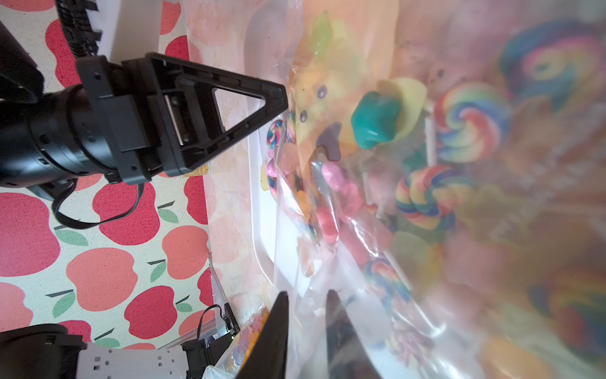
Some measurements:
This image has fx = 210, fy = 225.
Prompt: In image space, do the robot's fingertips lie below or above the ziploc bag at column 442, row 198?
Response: The robot's fingertips appear below the ziploc bag at column 442, row 198 in the photo.

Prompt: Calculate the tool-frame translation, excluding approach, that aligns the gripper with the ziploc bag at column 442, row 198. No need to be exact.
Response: Shift 0.06 metres right and 0.04 metres up.

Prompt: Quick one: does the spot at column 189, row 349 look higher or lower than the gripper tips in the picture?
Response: In the picture, the spot at column 189, row 349 appears lower than the gripper tips.

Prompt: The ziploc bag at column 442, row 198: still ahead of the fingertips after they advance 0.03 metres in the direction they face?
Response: No

